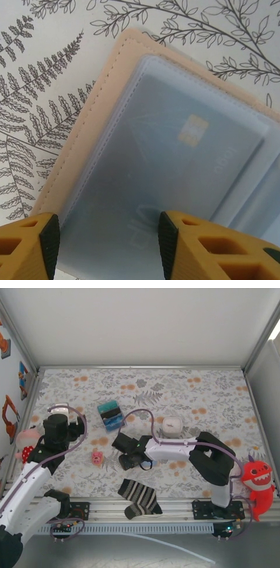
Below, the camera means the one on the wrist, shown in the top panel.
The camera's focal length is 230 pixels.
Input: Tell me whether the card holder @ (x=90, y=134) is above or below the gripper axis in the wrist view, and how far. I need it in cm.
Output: up by 3.0
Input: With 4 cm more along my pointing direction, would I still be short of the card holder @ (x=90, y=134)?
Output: no
